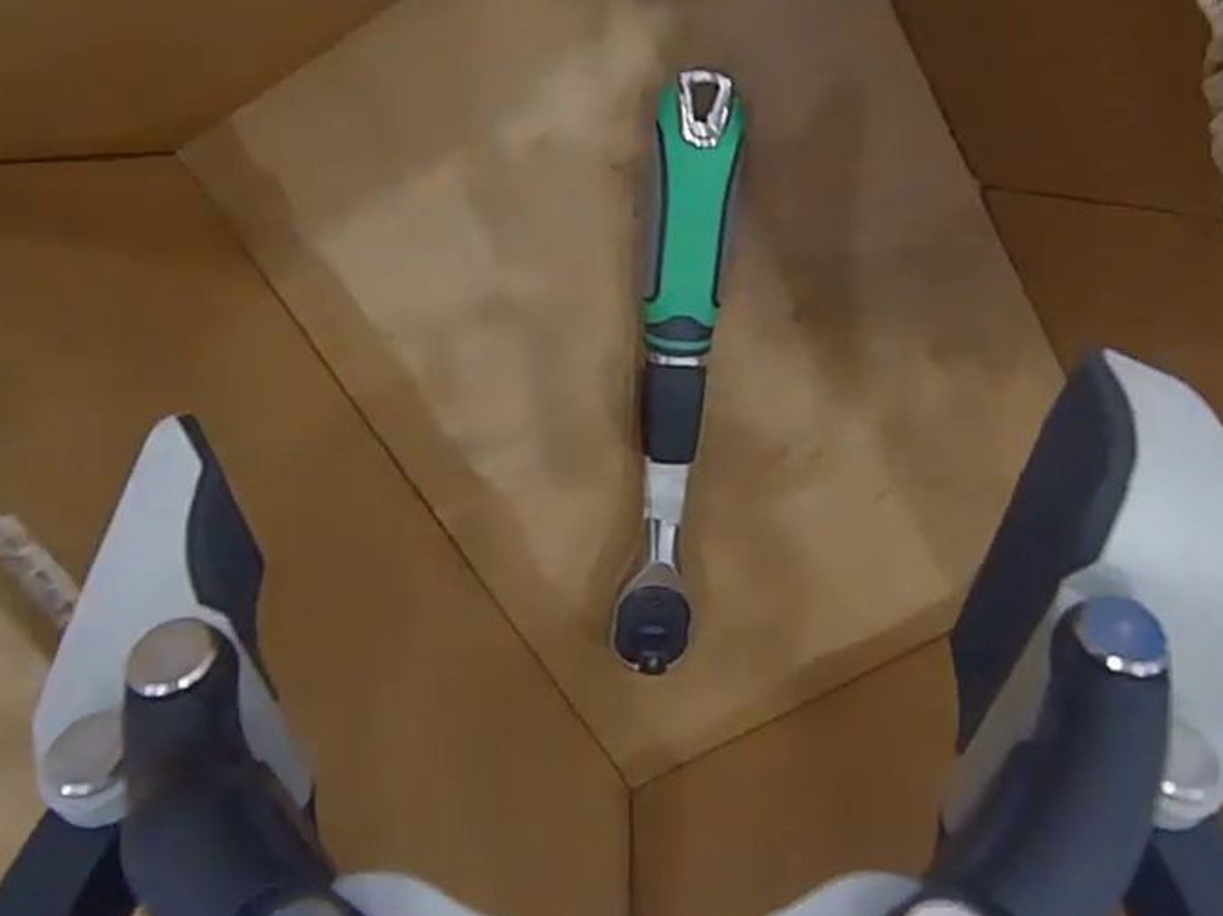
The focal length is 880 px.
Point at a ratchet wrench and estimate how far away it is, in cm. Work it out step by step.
Location: (672, 320)
Endpoints: (654, 675), (706, 66)
Size in the image = √((706 − 654)² + (675 − 66)²) = 611 px
Physical size ≈ 20.0 cm
Distance = focal length × physical size ÷ size in the image = 880 × 20.0 ÷ 611 = 28.8 cm
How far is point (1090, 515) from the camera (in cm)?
8.4
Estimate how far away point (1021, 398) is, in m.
0.311
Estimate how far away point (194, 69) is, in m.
0.221
